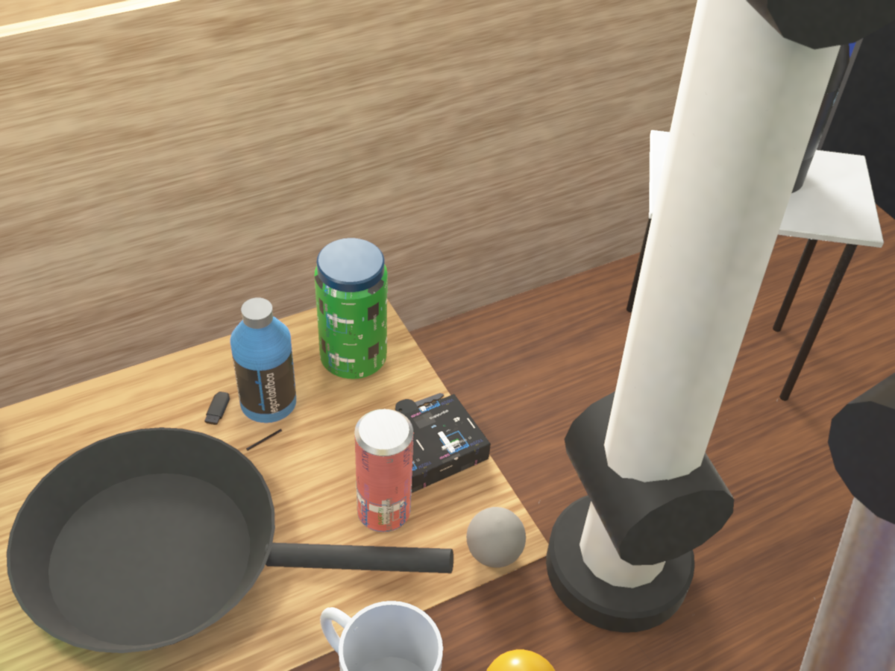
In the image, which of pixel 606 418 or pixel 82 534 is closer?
pixel 606 418

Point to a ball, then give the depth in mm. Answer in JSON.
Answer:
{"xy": [496, 537], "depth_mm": 960}

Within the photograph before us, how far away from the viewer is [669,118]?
5.391 ft

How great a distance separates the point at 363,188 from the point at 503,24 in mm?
289

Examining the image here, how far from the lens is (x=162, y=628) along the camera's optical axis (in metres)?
0.935

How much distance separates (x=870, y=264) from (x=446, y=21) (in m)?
0.619

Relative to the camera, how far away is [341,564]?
935 mm

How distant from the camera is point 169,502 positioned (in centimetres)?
102.7

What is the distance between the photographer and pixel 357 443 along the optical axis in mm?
931

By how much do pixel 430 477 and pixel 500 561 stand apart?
0.125m

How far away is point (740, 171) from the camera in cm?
59.7

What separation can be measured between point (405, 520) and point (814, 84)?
607 mm

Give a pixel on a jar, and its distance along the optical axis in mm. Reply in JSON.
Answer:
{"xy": [351, 308], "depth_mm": 1062}

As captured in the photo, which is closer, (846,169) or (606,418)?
(606,418)

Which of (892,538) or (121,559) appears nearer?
(892,538)

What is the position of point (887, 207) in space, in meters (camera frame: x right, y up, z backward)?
(0.897, 0.261, -2.117)

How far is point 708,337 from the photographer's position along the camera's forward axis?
0.700m

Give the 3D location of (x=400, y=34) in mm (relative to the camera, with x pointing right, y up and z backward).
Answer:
(-59, 373, -1288)

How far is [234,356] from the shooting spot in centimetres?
104.6
